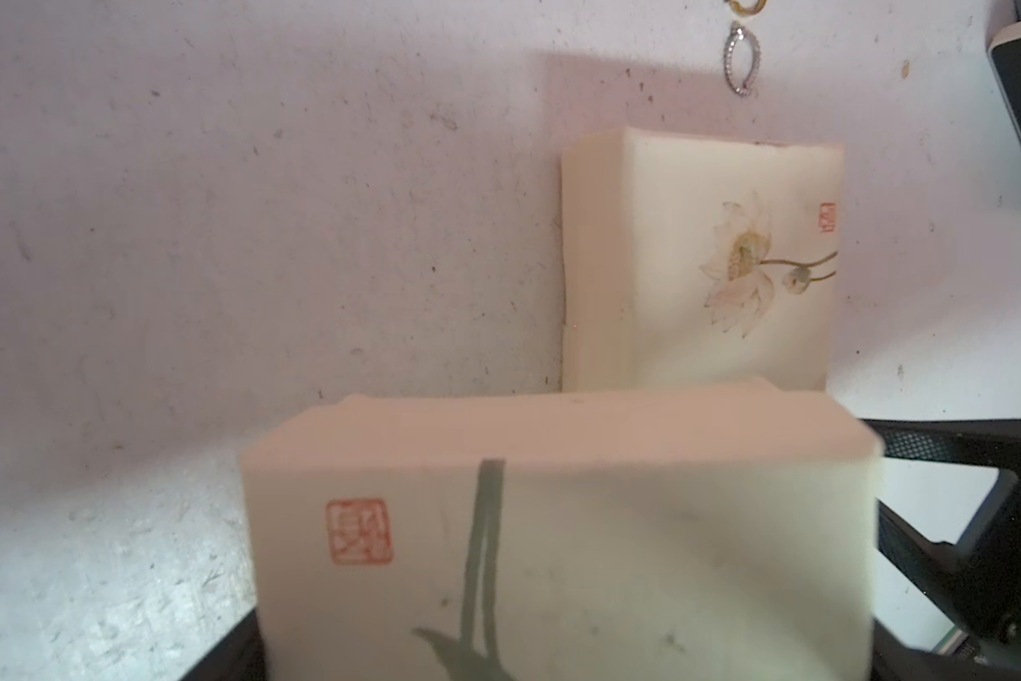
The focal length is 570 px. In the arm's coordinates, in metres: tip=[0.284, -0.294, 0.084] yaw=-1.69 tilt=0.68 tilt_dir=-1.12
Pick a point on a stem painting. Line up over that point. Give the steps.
Stem painting: pixel (476, 664)
Going straight down, the gripper lands at: (552, 625)
Error right in the image ≈ -0.019 m
Error up in the image ≈ 0.010 m (measured in the arm's xy plane; from this camera angle, the point appears below the landing spot)
Image right, in the arm's axes = (cos(yaw), sin(yaw)) = (cos(-1.69), sin(-1.69)) = (-0.119, -0.993)
Image up, in the arm's axes = (-sin(yaw), cos(yaw)) = (0.993, -0.119)
Move = error right * image right + error up * image up = -0.019 * (-0.119, -0.993) + 0.010 * (0.993, -0.119) = (0.012, 0.018) m
Target = tip + move = (0.284, -0.294) + (0.012, 0.018) = (0.296, -0.276) m
Length of the move = sqrt(0.012^2 + 0.018^2) = 0.022 m
Lined up already (within 0.02 m)? 0.022 >= 0.02, so no
